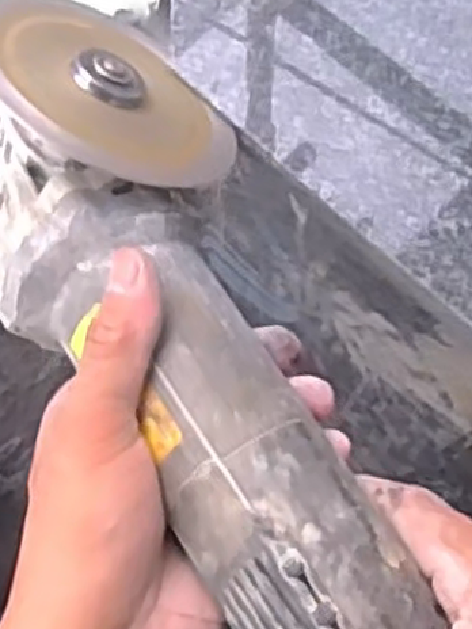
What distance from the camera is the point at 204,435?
0.306m

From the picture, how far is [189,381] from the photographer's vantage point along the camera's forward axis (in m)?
0.315

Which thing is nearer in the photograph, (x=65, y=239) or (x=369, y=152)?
(x=65, y=239)

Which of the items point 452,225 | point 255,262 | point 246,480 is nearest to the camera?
point 246,480

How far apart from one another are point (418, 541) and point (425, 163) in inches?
5.80

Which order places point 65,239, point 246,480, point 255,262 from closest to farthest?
point 246,480, point 65,239, point 255,262

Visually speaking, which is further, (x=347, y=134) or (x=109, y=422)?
(x=347, y=134)

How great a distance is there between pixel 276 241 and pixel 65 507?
375mm

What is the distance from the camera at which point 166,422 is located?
1.045 feet

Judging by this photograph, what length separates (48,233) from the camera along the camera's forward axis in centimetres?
33.5

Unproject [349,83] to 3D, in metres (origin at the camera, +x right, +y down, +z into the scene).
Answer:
(0.045, -0.091, 0.391)

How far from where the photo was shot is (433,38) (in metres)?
0.396

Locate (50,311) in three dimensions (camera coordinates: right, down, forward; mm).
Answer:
(-64, -1, 348)

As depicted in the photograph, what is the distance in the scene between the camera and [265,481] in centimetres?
30.0

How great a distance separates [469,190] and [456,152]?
1.6 cm

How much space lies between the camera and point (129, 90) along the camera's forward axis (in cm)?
35.8

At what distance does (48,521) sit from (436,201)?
0.181 meters

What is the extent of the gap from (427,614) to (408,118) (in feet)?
0.610

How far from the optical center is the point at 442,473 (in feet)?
2.576

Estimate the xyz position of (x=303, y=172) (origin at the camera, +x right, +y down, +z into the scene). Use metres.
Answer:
(0.026, -0.054, 0.381)

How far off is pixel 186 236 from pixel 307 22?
0.364 feet

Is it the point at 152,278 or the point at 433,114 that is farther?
the point at 433,114

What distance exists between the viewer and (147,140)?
35.6 cm
